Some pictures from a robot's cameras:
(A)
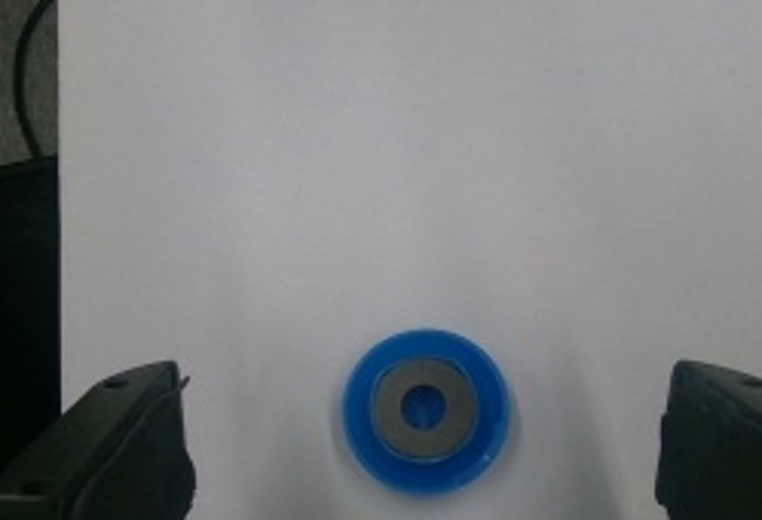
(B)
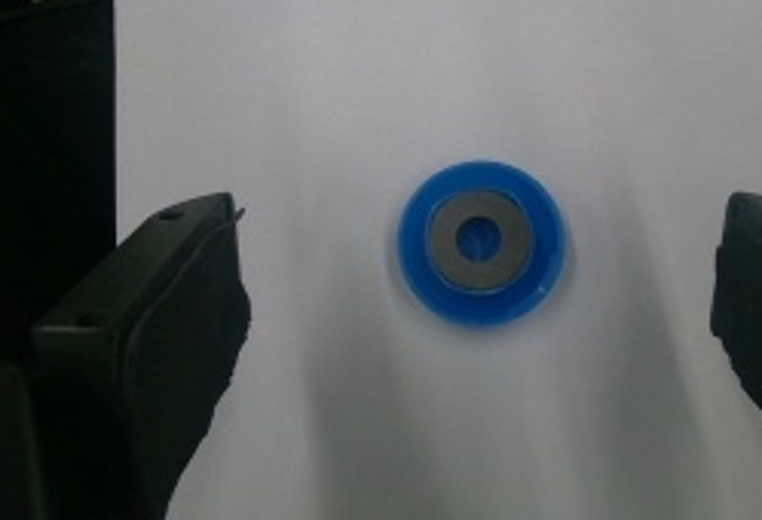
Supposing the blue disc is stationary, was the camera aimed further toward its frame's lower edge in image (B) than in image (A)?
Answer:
yes
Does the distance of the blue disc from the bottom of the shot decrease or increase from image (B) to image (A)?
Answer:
decrease
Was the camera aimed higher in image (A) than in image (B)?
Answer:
yes
